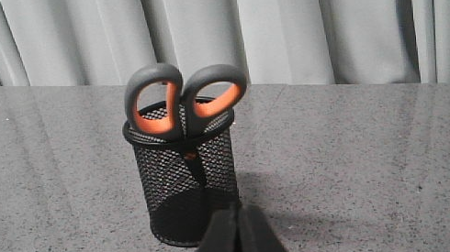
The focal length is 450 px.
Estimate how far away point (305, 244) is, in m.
0.348
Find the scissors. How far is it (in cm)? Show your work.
Pixel: (201, 112)
Edge pixels: (125, 101), (234, 103)
Size in pixels = √((234 - 125)² + (103 - 101)²) = 109 px
Physical size ≈ 7.3 cm
Depth = focal length · physical size / size in pixels = 450 · 7.3 / 109 = 30.1 cm
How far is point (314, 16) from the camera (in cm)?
63.6
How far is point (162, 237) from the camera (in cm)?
36.6
